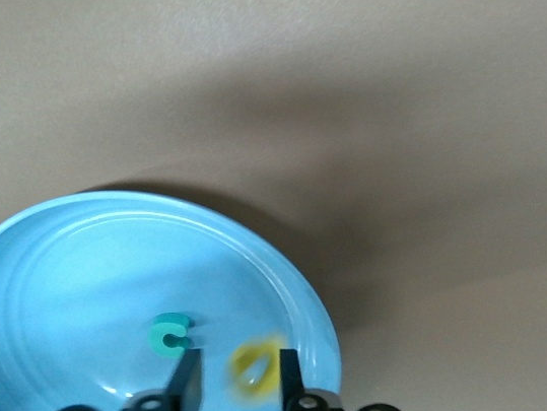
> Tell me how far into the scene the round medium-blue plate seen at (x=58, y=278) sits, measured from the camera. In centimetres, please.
It's roughly 19.6 centimetres from the lens.
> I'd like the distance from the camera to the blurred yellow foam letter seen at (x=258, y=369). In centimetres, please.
That's 21.5 centimetres.
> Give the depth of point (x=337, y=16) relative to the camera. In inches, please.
Somewhere near 6.4 inches.
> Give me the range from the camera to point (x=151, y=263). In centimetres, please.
About 19.2 centimetres.
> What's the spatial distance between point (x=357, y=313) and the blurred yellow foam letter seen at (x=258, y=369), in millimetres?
About 64 millimetres, straight-line.
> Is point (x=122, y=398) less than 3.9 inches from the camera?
no
